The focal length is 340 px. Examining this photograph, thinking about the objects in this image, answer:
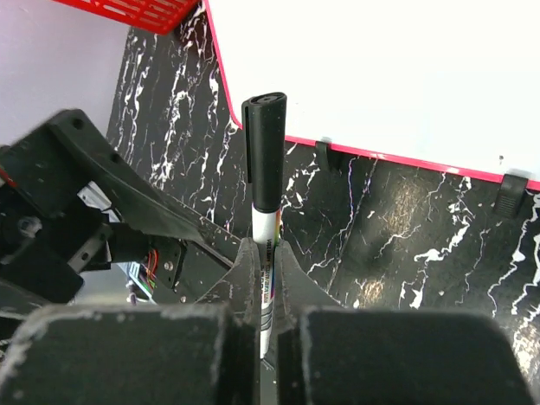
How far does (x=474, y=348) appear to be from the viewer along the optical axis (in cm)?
3.3

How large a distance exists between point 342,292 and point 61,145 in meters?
0.26

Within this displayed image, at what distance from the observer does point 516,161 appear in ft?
0.67

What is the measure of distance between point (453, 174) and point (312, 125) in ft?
0.41

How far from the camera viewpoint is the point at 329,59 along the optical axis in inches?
10.51

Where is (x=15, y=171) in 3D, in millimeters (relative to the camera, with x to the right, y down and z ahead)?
(-153, -18, 203)

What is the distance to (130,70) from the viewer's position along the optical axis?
646mm

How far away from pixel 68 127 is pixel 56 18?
532 millimetres

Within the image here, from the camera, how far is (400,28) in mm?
218

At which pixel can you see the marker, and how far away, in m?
(265,215), 0.134 m

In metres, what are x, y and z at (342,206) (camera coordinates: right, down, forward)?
(0.070, 0.004, 0.326)

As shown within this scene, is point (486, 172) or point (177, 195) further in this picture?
point (177, 195)

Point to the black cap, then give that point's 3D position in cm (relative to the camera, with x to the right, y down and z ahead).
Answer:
(264,151), at (-0.2, -1.8, 11.7)

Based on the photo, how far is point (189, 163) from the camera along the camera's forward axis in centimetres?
49.7

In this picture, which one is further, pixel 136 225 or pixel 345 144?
pixel 345 144

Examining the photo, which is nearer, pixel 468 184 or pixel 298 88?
pixel 468 184

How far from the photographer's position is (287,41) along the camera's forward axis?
28.7cm

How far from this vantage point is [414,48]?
21.8 centimetres

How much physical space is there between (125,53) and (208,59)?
283 millimetres
